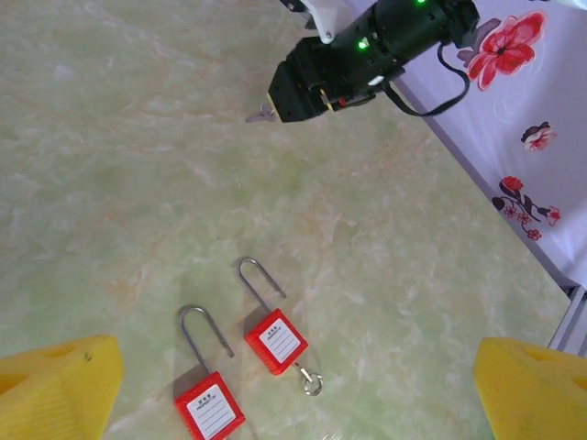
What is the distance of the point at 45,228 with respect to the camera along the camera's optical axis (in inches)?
11.99

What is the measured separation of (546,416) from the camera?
0.07 m

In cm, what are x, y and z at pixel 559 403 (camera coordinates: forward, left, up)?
(6.4, -4.8, -3.3)

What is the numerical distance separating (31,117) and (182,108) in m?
0.15

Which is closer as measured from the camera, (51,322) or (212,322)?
(51,322)

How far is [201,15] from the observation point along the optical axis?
496mm

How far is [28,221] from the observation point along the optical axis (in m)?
0.30

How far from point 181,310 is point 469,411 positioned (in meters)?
0.33

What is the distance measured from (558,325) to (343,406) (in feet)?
1.24

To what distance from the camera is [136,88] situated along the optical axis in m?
0.40

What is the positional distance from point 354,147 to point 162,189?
0.27 m

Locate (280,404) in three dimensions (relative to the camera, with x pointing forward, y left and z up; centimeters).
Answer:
(31.9, 1.2, -16.5)

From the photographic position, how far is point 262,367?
1.072 feet

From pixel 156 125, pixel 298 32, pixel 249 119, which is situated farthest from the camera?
pixel 298 32

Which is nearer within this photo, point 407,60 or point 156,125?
point 407,60

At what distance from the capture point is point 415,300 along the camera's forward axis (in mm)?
430

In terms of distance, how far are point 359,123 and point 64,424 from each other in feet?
1.69

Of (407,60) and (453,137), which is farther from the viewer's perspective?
(453,137)

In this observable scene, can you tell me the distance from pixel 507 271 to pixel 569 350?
5.16 inches

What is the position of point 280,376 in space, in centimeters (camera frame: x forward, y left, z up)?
(32.9, 1.2, -14.4)

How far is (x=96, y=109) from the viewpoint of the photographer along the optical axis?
37.1 centimetres

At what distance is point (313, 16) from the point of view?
1.126 feet

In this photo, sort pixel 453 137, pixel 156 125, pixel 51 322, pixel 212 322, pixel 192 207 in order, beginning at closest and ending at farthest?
pixel 51 322 < pixel 212 322 < pixel 192 207 < pixel 156 125 < pixel 453 137
